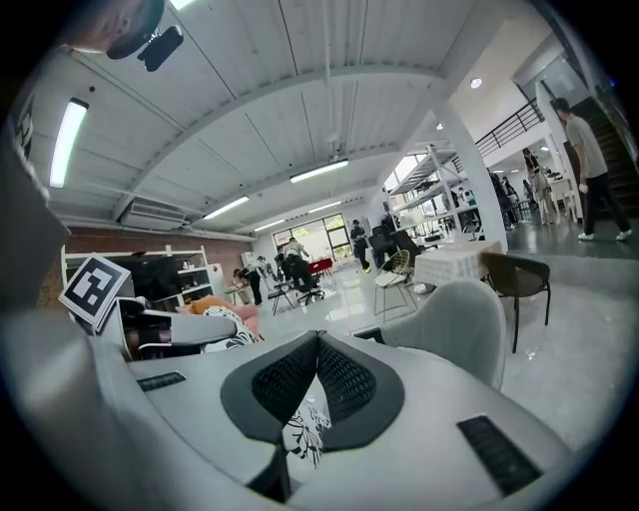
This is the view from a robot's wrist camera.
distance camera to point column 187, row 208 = 2.49 m
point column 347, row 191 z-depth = 4.54 m
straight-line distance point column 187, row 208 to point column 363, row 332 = 3.80 m
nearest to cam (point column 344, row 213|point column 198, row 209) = point column 198, row 209
